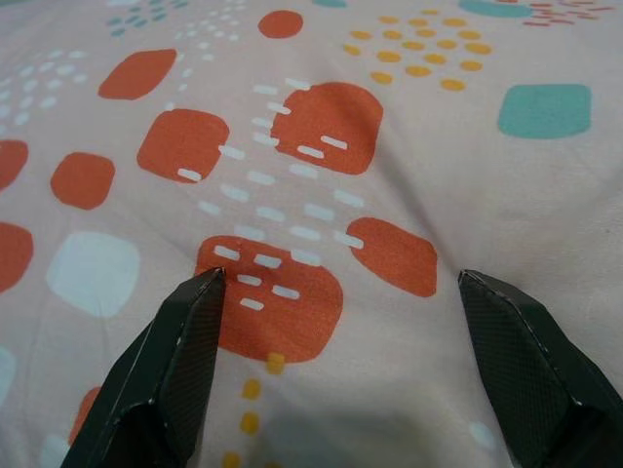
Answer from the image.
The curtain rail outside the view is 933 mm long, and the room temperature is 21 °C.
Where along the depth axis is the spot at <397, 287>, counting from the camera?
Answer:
roughly 11 centimeters
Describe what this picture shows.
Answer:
Two dark gripper fingers are held over a pale, wrinkled sheet of material printed with orange-red, teal, light blue and yellow shapes.
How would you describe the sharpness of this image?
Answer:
Slightly soft and grainy
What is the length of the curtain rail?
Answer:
The curtain rail is 933 mm long.
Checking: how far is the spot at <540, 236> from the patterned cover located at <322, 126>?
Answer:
roughly 7 centimeters
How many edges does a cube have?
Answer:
A cube has 12 edges.
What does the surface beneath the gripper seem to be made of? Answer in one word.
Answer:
Fabric
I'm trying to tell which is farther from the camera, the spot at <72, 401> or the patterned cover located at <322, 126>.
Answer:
the patterned cover located at <322, 126>
